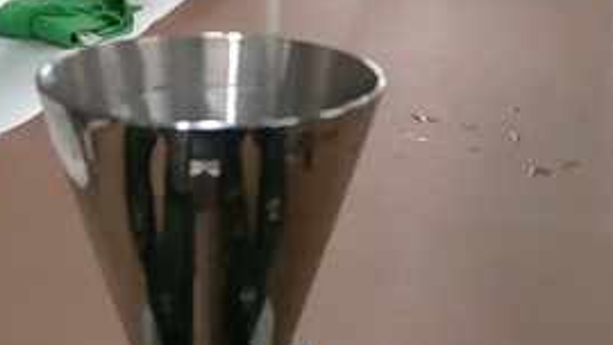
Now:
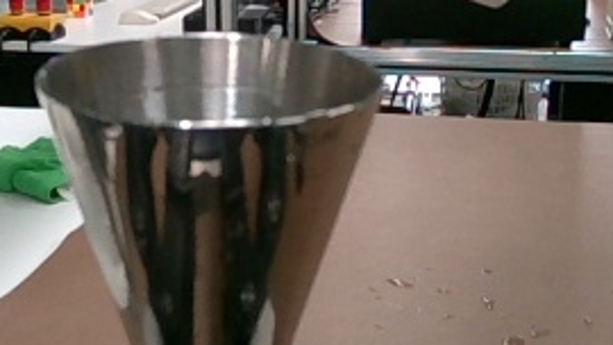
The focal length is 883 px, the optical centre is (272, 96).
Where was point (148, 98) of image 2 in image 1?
moved
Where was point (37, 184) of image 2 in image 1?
[56, 29]
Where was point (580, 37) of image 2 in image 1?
out of view
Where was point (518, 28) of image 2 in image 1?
out of view
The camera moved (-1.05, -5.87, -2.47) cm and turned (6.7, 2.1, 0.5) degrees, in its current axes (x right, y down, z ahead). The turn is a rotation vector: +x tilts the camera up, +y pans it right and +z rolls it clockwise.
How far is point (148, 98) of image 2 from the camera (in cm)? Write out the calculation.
Match in image 1: it moved, so can't triangulate
Depth by eye: about 13.4 cm
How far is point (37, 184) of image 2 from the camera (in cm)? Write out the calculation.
Match in image 1: (56, 29)
Lens distortion: small
Corrected for the turn = (56, 29) rotated by (-6.7, -2.1, -0.5) degrees = (22, 134)
Shift in y = 134 - 184 = -50 px
Pixels from centre = 134 - 96 = 38 px
Depth = (focal length * move down - pixels from centre * move ahead) / shift = (883 * (-5.87) - 38 * (-2.47)) / (-50) = (-5183.21 - (-93.86)) / (-50) = -5089.35 / (-50) = 101.8 cm
